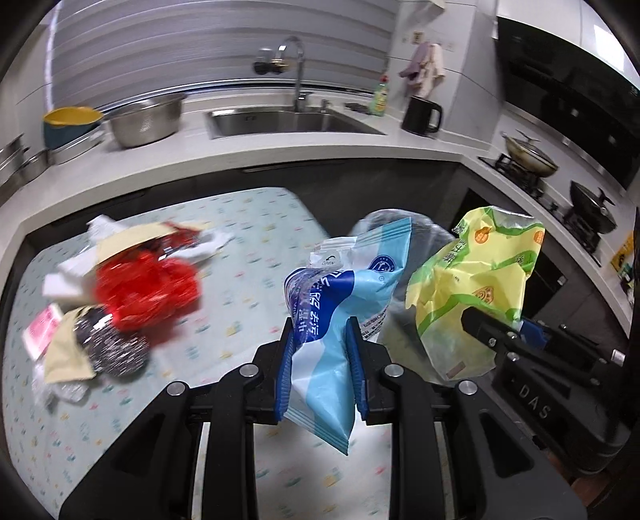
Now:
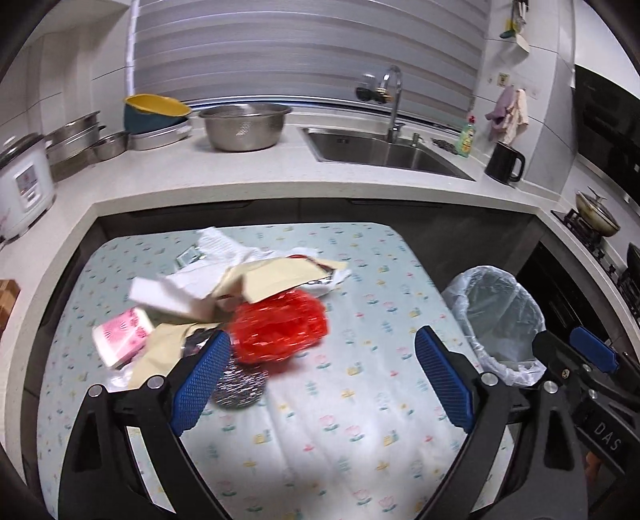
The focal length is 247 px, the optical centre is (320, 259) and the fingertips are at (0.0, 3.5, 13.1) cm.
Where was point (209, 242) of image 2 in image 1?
[97, 229]
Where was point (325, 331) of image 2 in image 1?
[196, 292]
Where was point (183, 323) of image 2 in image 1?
[81, 306]
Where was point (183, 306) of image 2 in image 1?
[77, 290]
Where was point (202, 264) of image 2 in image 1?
[88, 248]
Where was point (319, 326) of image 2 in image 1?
[189, 288]
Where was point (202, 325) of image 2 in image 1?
[94, 305]
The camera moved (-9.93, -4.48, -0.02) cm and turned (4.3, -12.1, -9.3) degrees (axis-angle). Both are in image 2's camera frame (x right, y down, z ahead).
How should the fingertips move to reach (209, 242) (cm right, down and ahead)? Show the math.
In image 1: (97, 229)
Lens distortion: too large to triangulate
Depth by eye ≈ 29.6 cm
Right of the camera ≈ -14.4 cm
Down from the camera ≈ -2.2 cm
Offset = (right, down, depth) - fingertips = (-14.4, -2.2, 29.6) - (0.0, 3.5, 13.1) = (-14.4, -5.7, 16.5) cm
Would closing now pinch that exact spot? no
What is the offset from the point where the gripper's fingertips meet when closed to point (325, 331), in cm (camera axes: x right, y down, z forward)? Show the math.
In image 1: (196, 292)
Lens distortion: too large to triangulate
Depth by eye ≈ 27.3 cm
Right of the camera ≈ 0.6 cm
Down from the camera ≈ 8.2 cm
Offset = (right, down, depth) - fingertips = (0.6, 8.2, 27.3) - (0.0, 3.5, 13.1) = (0.6, 4.7, 14.2) cm
Would closing now pinch that exact spot? no
